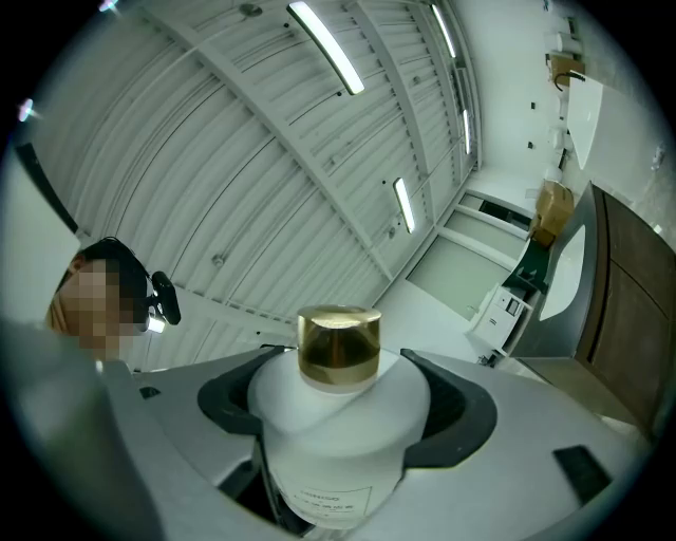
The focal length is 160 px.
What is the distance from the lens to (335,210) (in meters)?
2.134

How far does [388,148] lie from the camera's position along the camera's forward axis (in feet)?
6.810

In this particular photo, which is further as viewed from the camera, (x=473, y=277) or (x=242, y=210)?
(x=473, y=277)

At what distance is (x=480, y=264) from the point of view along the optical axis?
3.089 meters

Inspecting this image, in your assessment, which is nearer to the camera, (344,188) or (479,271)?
(344,188)

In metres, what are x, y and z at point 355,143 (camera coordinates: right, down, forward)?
(0.189, -1.707, 1.761)

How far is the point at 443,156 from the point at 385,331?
14.364ft

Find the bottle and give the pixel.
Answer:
(338, 433)

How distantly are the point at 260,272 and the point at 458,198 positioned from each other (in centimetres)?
545.7

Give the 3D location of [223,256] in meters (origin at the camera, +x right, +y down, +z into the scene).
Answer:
(-1.311, -0.187, 1.546)

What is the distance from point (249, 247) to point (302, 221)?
71.5 centimetres

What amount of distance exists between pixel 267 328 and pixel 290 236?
4.695ft

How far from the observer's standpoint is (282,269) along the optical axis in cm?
211.1

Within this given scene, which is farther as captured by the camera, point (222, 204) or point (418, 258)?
point (418, 258)

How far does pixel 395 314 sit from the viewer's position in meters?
3.585

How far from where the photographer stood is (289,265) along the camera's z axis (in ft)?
7.048

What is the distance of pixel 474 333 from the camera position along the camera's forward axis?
2203 mm

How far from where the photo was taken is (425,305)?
130.69 inches
